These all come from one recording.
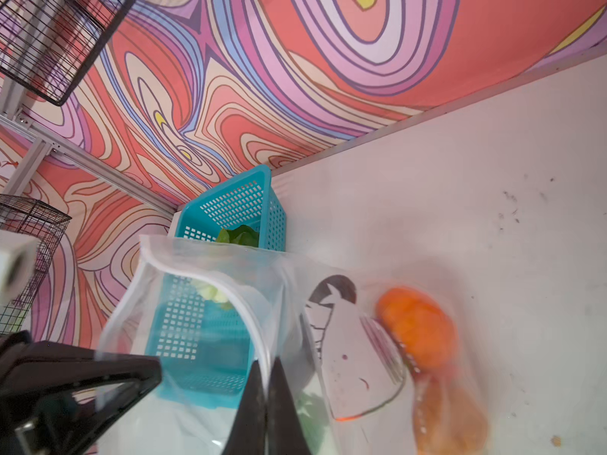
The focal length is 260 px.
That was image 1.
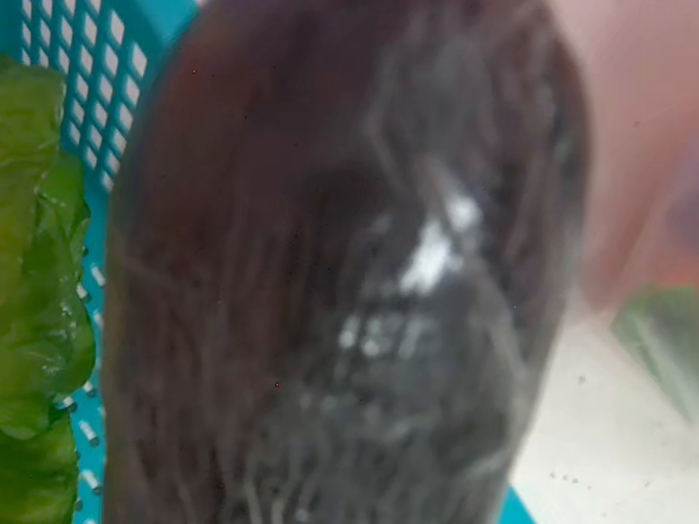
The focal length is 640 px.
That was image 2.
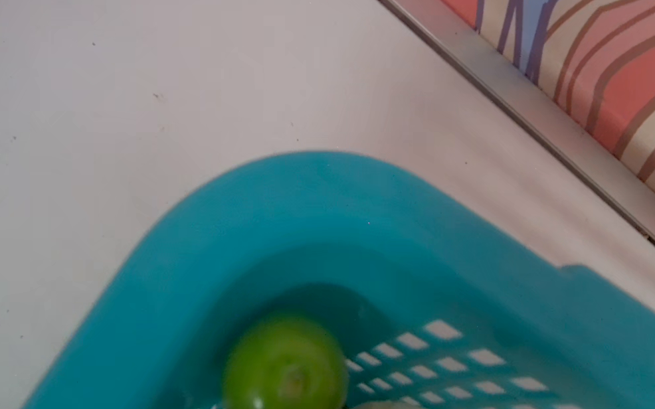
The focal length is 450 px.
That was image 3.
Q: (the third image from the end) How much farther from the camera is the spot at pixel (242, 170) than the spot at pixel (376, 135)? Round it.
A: About 15 cm.
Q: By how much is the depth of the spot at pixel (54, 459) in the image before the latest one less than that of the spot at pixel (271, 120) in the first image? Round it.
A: 34 cm.
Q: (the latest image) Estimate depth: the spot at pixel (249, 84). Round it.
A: About 19 cm.
